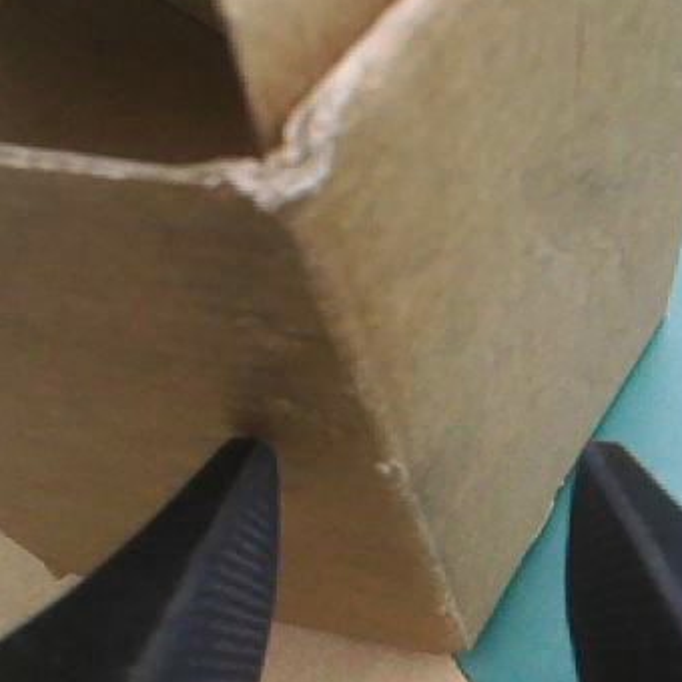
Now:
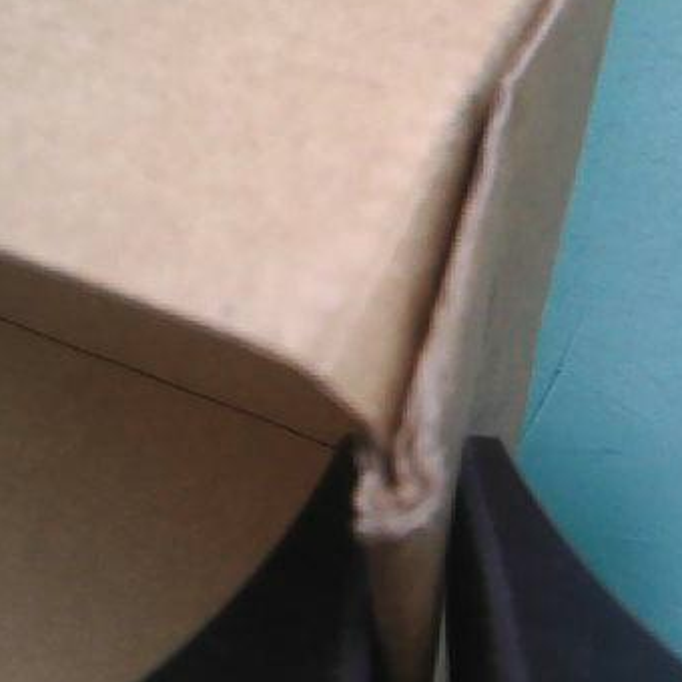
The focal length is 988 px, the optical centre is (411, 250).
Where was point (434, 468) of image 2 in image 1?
moved
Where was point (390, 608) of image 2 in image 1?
on the gripper
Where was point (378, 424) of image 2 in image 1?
moved
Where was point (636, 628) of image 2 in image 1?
on the gripper
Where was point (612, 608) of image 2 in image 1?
on the gripper
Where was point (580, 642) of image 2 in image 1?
on the gripper
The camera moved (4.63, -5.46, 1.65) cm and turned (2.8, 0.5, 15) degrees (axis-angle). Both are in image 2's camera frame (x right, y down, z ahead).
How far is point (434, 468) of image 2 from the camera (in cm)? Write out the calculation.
Match in image 1: it moved, so can't triangulate
Estimated depth ≈ 9.0 cm
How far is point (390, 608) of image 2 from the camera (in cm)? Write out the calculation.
Match in image 1: it moves with the camera, so can't triangulate
Estimated depth ≈ 9.1 cm
